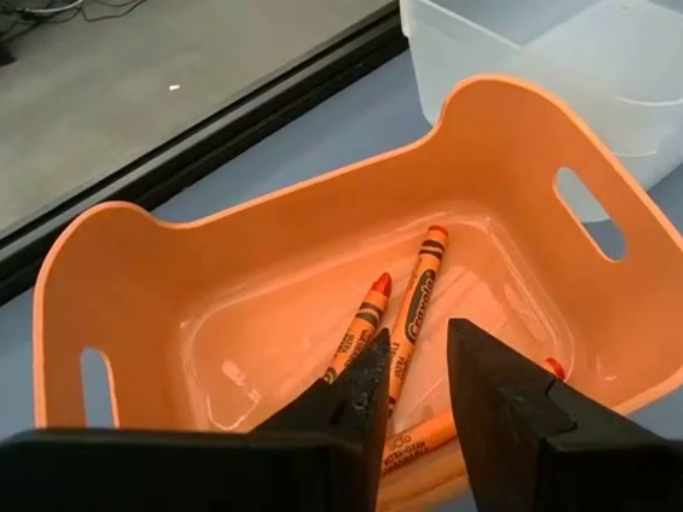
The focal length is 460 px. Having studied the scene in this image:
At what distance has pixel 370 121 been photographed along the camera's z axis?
9.42 inches

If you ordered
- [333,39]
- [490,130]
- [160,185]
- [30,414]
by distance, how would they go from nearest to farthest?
1. [490,130]
2. [30,414]
3. [160,185]
4. [333,39]

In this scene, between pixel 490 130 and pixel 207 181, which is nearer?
pixel 490 130

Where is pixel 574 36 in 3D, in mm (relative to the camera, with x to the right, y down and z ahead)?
(131, -124, 252)

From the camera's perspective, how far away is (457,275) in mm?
176

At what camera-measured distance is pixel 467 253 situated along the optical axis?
180 millimetres

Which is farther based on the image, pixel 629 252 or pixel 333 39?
pixel 333 39

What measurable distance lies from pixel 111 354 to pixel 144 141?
65.31 inches

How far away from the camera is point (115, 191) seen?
215 millimetres

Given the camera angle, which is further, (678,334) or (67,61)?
(67,61)

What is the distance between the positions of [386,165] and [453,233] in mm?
43

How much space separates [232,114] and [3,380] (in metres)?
0.151

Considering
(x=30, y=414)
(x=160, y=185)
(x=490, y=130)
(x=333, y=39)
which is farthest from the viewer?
(x=333, y=39)

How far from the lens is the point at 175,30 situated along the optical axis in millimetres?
2034

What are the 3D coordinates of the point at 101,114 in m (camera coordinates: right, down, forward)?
(-0.886, -0.525, 1.749)

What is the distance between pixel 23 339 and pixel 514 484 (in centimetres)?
20.5

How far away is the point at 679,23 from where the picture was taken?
0.804ft

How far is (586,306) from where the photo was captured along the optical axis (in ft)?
0.481

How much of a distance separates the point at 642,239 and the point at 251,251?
0.126m

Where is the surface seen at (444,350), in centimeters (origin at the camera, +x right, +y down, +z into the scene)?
(3.7, 3.4, 16.1)

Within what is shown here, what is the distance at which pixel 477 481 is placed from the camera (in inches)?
3.17

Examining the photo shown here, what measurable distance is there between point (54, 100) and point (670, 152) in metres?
2.172

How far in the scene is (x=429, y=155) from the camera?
16.6cm
